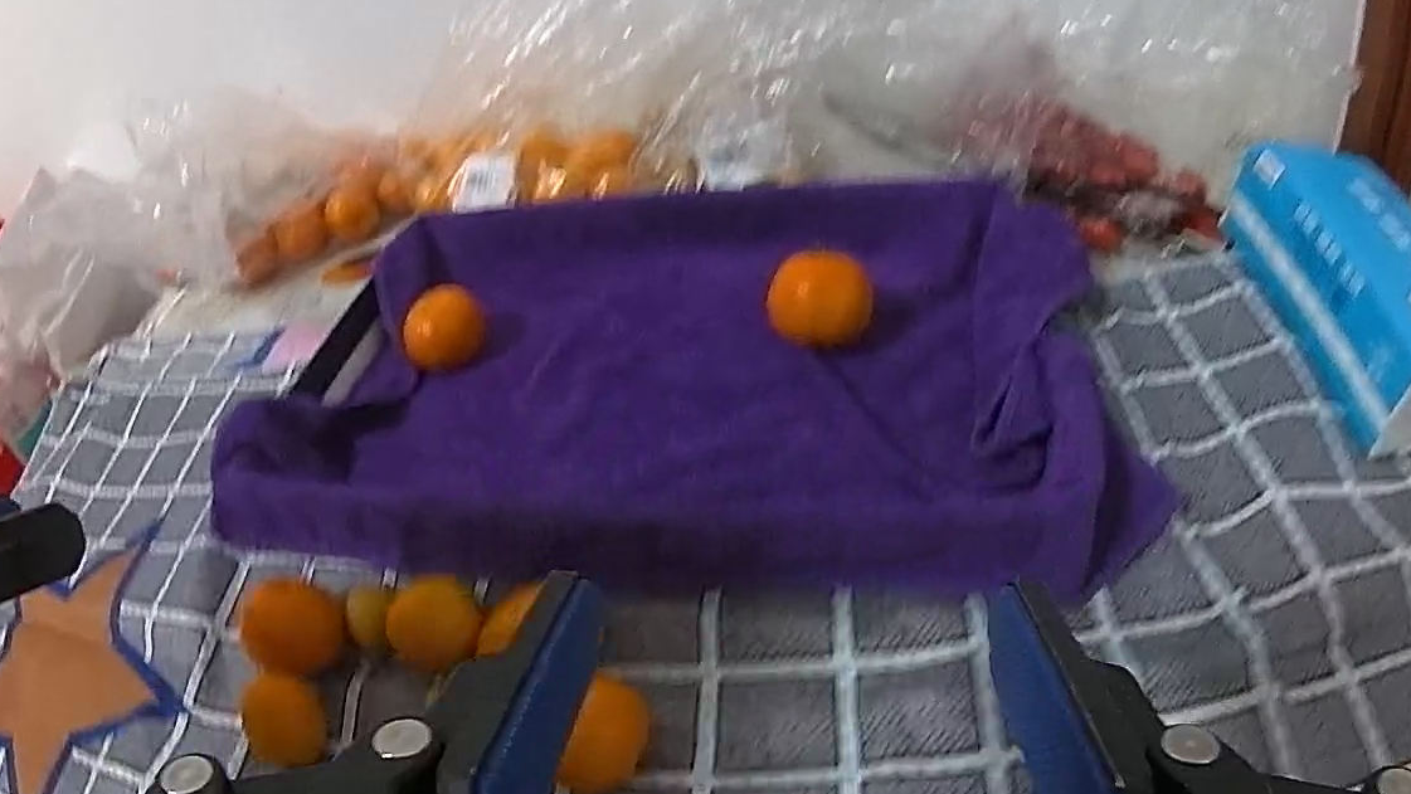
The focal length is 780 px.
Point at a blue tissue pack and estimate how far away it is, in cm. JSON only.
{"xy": [1410, 349], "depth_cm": 22.2}
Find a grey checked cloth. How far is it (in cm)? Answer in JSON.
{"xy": [1333, 559], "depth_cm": 21.5}
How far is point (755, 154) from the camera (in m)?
0.407
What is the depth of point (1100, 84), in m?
0.427
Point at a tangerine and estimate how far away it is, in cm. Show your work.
Pixel: (816, 298)
Edge pixels: (767, 299), (872, 299)
Apparent span = 872 - 767 = 105 px
True span ≈ 4.3 cm
Depth = focal length × true span / apparent span = 780 × 4.3 / 105 = 31.9 cm
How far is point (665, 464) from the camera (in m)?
0.289
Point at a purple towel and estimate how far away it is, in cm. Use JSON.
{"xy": [635, 434], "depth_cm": 30.3}
